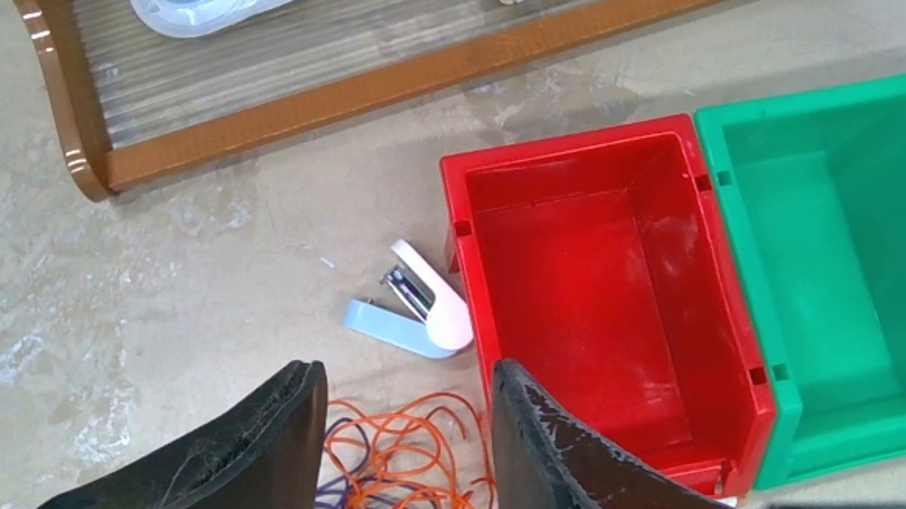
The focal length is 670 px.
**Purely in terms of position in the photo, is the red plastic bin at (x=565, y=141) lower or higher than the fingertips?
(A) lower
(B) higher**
B

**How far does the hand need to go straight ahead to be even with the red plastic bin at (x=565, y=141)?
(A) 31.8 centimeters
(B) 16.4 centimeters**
B

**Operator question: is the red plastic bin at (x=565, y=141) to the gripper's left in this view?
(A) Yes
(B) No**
B

